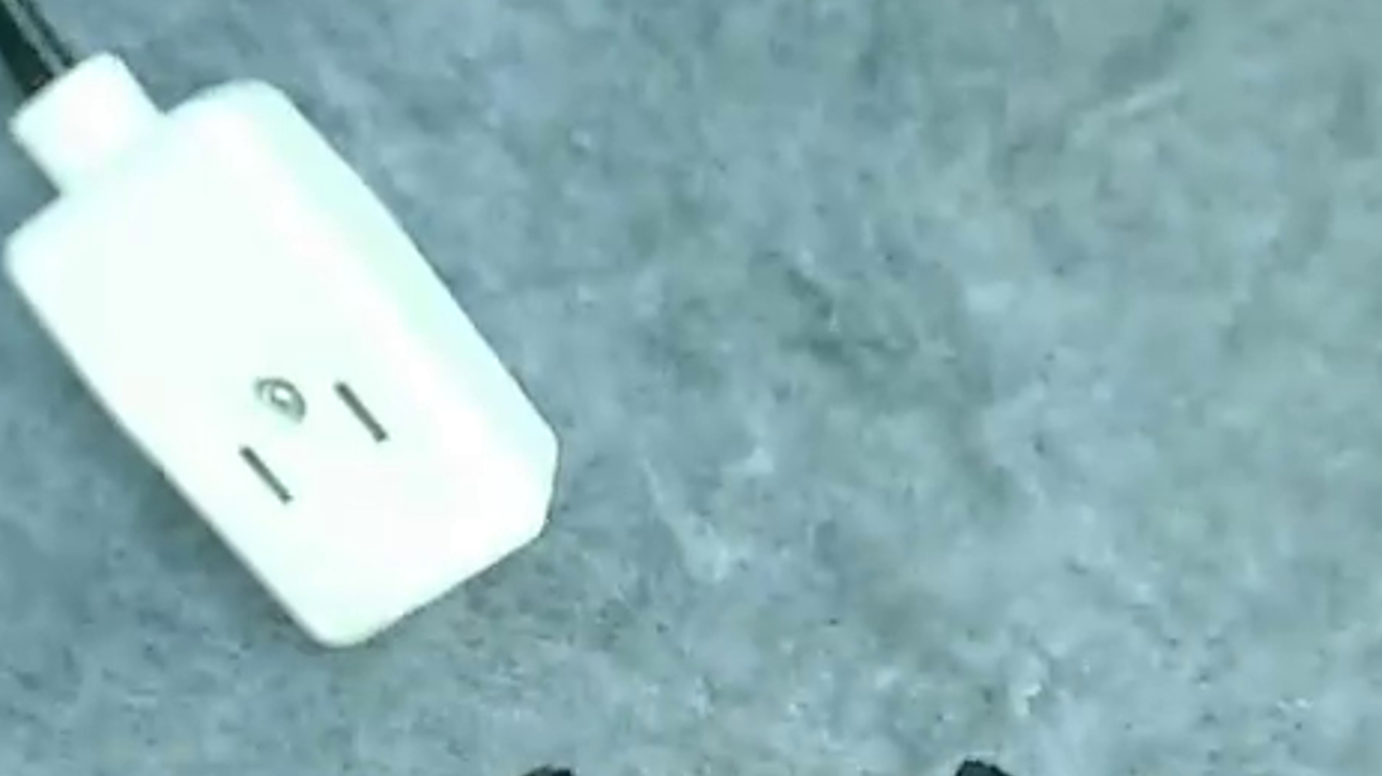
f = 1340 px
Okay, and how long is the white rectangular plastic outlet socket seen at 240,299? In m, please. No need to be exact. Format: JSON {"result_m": 0.06}
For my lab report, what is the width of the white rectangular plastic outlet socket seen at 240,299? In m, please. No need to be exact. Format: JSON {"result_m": 0.03}
